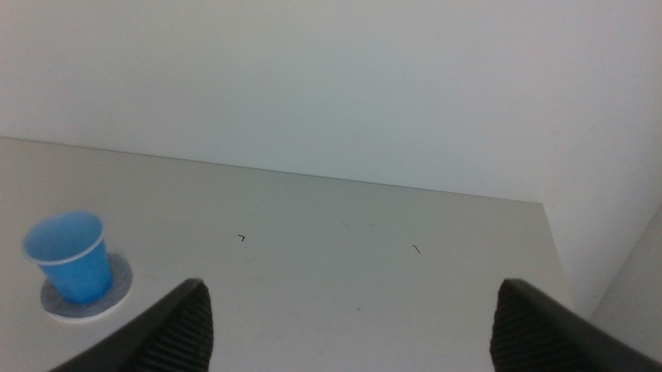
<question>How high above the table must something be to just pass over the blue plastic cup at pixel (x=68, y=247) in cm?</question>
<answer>Approximately 7.6 cm.</answer>
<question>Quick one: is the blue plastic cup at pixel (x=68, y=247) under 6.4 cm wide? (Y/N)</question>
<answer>N.</answer>
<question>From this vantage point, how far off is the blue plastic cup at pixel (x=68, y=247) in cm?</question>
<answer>Approximately 44.8 cm.</answer>
